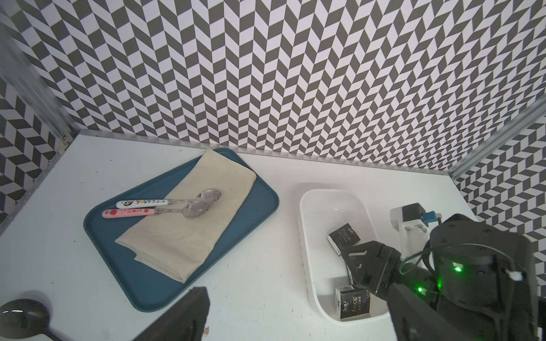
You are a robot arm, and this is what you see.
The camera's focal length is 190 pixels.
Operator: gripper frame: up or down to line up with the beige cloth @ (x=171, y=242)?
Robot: Shift down.
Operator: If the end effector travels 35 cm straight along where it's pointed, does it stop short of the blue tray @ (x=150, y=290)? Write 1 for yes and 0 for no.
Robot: 0
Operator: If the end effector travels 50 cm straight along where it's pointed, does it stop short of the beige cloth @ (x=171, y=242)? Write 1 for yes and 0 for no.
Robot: 0
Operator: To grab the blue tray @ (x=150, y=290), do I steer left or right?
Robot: Should be left.
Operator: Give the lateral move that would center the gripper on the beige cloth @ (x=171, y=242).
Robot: 20.9 cm left, roughly.
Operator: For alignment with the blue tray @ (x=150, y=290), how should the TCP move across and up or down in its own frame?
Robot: Shift 22.2 cm left and 21.7 cm down.
